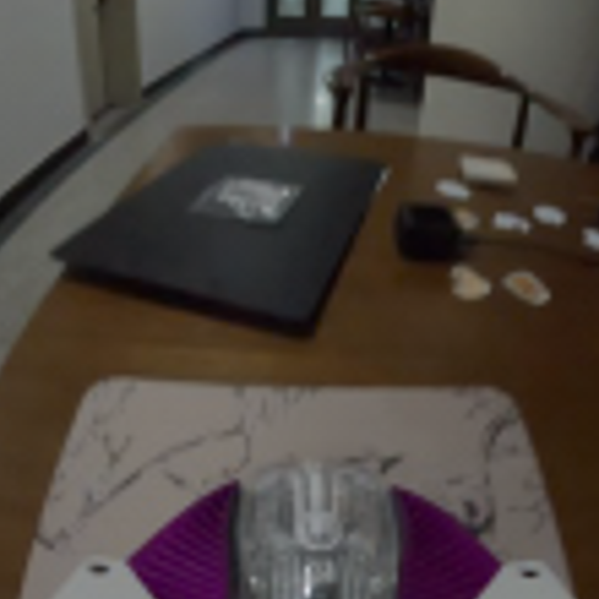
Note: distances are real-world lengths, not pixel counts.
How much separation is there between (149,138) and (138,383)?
304.3cm

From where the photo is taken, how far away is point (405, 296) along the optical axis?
1.260 ft

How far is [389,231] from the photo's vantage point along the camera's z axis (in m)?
0.47

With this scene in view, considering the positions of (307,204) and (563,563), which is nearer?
(563,563)

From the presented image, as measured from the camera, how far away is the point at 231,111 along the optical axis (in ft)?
11.31

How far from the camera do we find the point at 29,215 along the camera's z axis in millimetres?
2135

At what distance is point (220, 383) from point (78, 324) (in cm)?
13.4

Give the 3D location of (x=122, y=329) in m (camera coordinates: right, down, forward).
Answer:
(-0.133, 0.022, 0.342)

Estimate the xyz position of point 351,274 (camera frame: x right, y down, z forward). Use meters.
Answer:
(0.044, -0.021, 0.406)

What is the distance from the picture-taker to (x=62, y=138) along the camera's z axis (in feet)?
8.45

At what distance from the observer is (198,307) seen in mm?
365

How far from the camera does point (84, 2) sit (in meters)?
2.73

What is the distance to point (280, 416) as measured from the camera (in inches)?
11.19

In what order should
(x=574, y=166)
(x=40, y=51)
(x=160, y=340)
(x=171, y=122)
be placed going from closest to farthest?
(x=160, y=340)
(x=574, y=166)
(x=40, y=51)
(x=171, y=122)

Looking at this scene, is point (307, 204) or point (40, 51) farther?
point (40, 51)

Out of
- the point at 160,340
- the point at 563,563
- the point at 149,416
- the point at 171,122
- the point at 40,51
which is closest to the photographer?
the point at 563,563

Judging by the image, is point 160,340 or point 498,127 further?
point 498,127

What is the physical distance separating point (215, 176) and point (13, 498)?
16.28 inches

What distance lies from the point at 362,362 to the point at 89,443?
0.19 m

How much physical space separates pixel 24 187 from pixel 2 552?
2.59m

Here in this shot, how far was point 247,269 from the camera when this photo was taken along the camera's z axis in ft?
1.28

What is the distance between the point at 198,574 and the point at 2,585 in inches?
6.57

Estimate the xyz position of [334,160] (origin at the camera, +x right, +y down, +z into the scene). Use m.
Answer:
(0.045, -0.179, 0.595)
